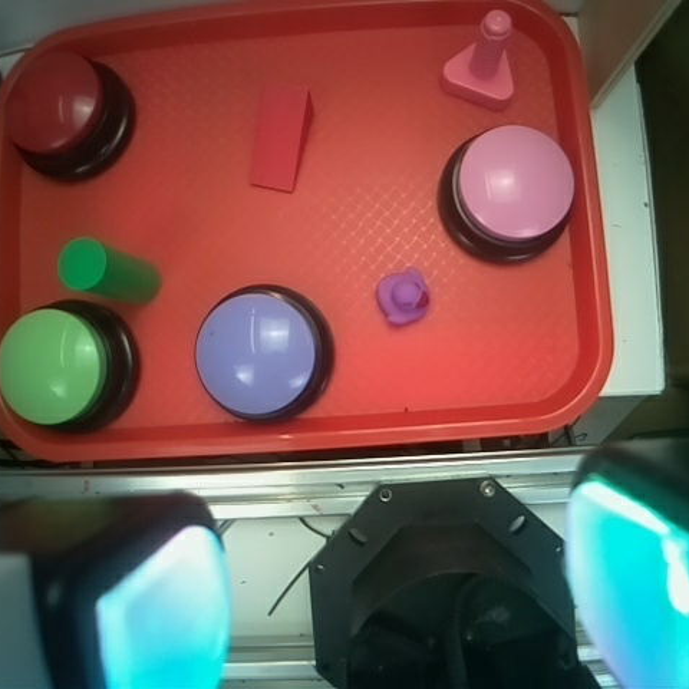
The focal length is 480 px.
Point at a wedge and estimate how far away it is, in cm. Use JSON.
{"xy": [282, 137], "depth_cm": 30.7}
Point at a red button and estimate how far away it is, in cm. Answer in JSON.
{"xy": [61, 105], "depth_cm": 28.2}
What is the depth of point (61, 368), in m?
0.261
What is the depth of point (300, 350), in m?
0.268
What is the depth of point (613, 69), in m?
0.285
